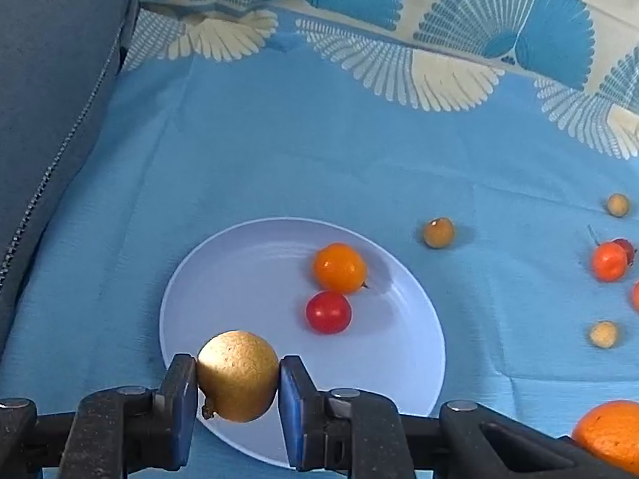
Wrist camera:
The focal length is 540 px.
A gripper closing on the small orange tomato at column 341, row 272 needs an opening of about four centimetres.
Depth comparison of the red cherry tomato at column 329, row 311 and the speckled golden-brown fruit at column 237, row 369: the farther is the red cherry tomato.
